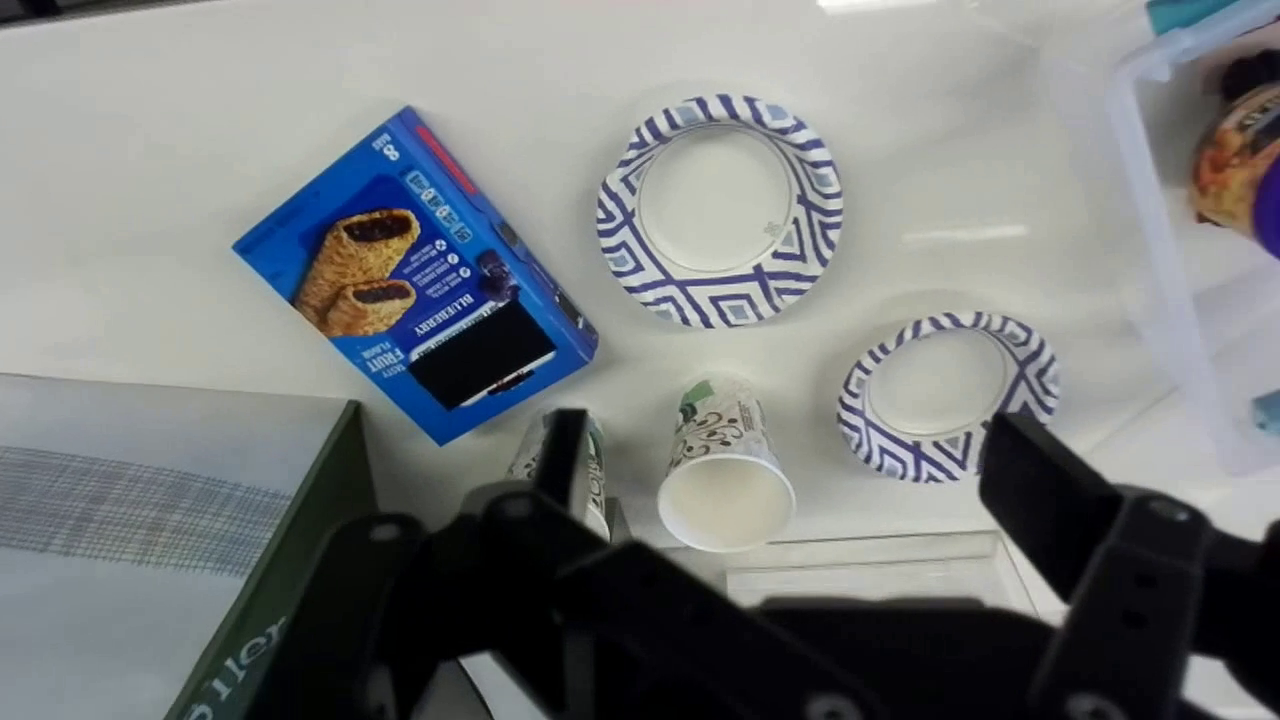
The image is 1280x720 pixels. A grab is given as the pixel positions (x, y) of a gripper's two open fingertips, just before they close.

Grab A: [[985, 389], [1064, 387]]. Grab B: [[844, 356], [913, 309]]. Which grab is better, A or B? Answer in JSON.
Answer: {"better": "A", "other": "finger_hits_object"}

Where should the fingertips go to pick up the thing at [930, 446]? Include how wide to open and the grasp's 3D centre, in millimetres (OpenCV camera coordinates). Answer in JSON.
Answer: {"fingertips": [[906, 288], [921, 352]], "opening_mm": 56, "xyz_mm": [188, -29, 512]}

